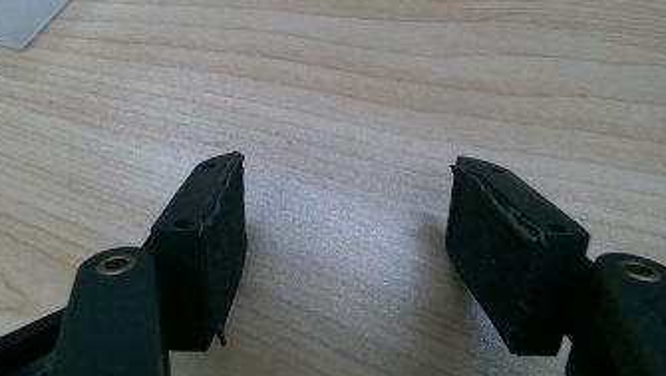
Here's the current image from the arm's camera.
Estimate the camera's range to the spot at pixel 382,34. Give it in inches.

I'd estimate 5.7 in.

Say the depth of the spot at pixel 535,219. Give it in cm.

The camera is 6.9 cm from the spot at pixel 535,219.

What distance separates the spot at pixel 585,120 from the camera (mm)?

The depth is 132 mm.

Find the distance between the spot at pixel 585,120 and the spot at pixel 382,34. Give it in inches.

It comes to 2.7 in.

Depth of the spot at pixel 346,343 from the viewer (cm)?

It's 9.9 cm away.

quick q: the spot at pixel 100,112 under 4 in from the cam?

no

